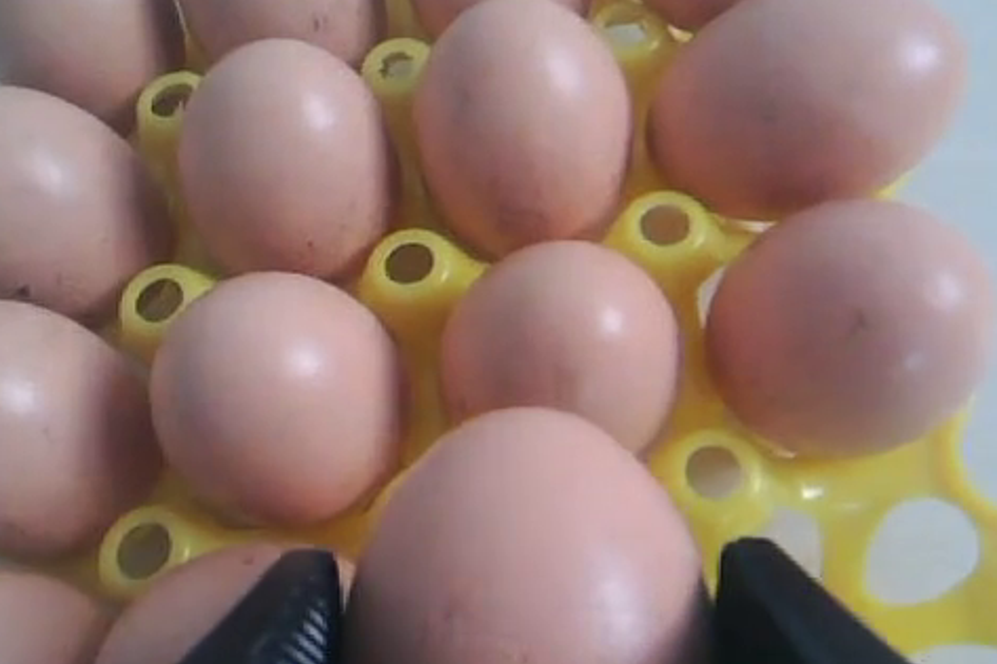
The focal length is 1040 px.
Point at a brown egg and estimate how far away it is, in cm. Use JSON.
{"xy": [528, 631], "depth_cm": 9.3}
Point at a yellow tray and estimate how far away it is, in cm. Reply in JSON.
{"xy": [422, 272], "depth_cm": 19.1}
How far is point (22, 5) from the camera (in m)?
0.211
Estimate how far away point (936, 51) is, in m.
0.172
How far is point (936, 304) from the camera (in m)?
0.154
